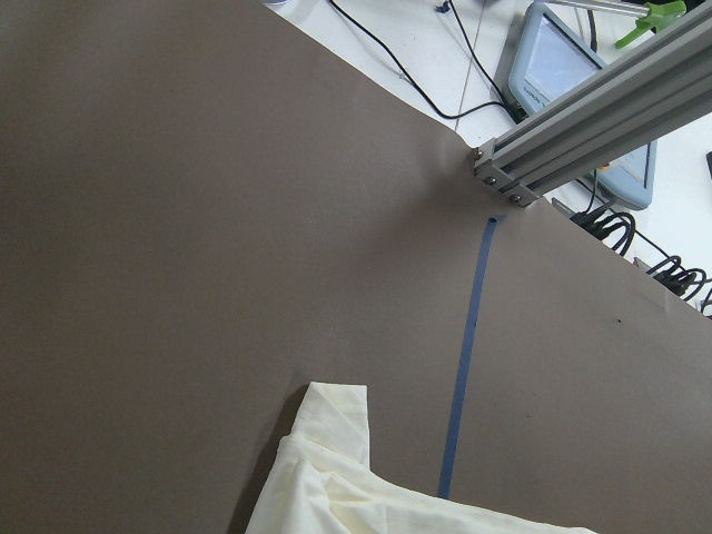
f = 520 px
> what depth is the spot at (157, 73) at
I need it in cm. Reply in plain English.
33.9 centimetres or so.
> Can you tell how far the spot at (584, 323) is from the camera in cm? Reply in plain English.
The camera is 49.7 centimetres from the spot at (584, 323).
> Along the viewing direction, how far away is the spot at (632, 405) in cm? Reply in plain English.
Roughly 49.9 centimetres from the viewpoint.
